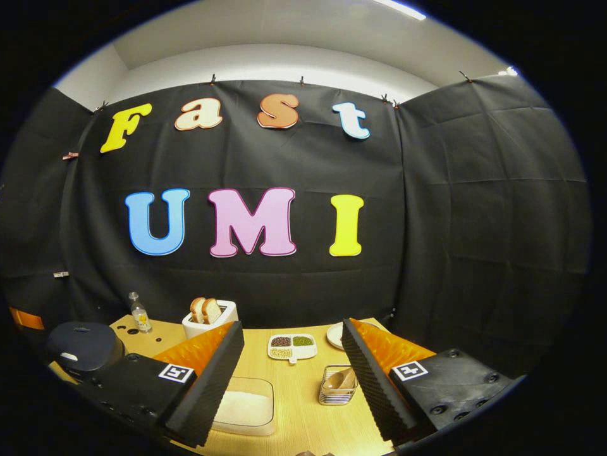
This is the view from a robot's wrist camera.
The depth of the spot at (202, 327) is 0.44m.
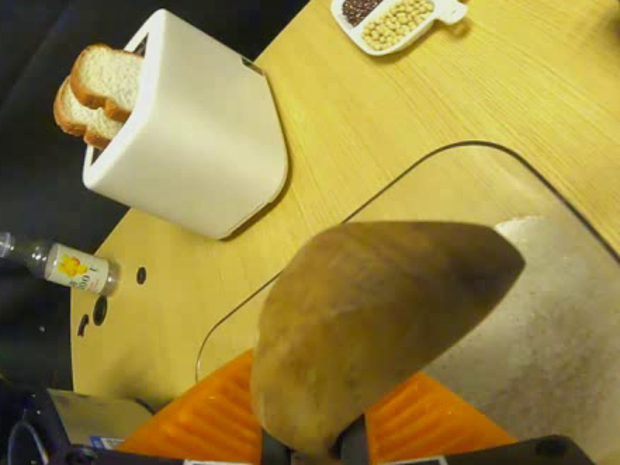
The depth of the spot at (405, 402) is 0.10m.
